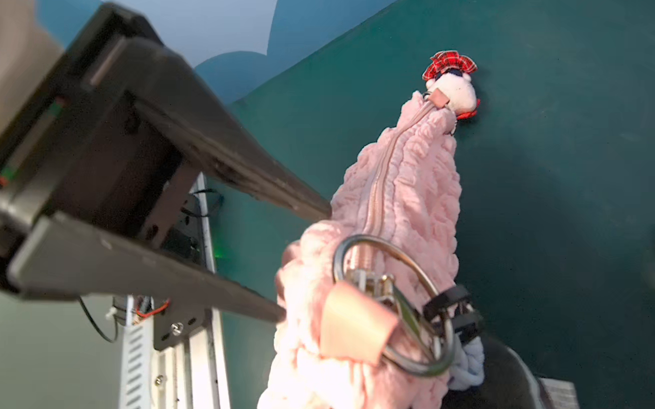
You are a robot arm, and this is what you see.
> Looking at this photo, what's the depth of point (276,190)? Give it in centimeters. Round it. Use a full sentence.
Seen from the camera, point (276,190) lies at a depth of 13 cm.
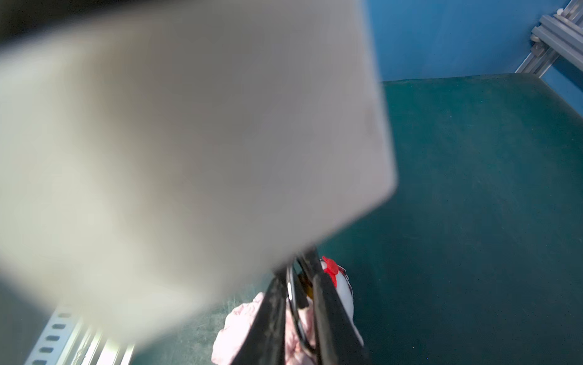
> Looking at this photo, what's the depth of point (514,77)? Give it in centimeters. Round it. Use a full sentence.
Seen from the camera, point (514,77) lies at a depth of 47 cm.
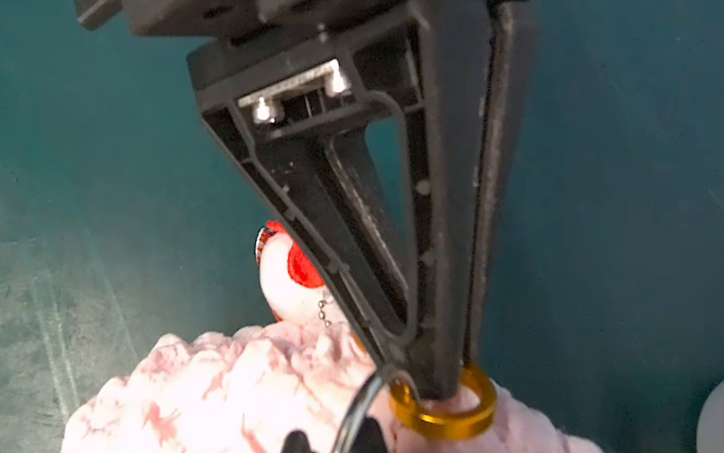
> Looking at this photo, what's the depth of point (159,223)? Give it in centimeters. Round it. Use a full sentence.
Seen from the camera, point (159,223) lies at a depth of 27 cm.
